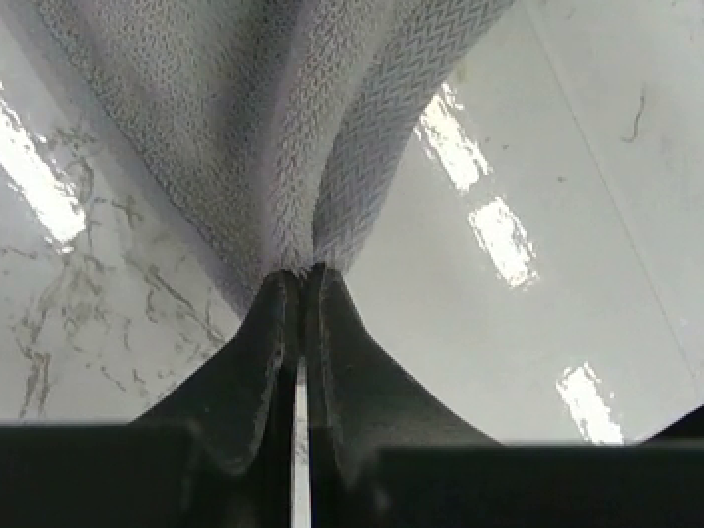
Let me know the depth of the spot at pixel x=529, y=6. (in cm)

16.6cm

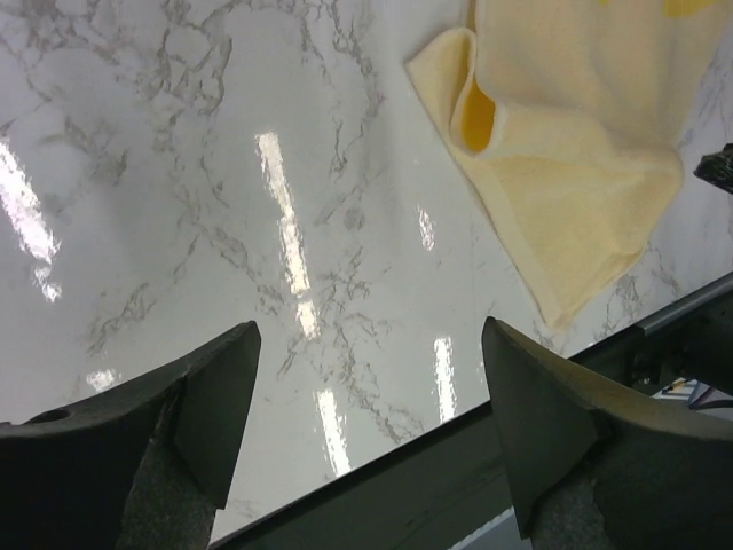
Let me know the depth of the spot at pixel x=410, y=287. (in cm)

27.5cm

